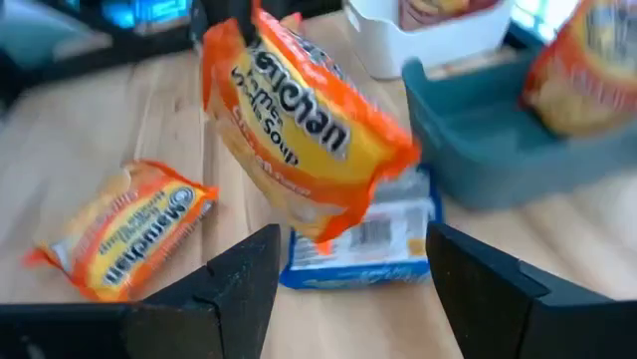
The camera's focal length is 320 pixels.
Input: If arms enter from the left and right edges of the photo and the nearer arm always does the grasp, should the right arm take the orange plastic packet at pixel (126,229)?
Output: no
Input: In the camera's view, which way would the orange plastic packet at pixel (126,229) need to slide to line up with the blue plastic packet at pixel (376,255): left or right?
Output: right
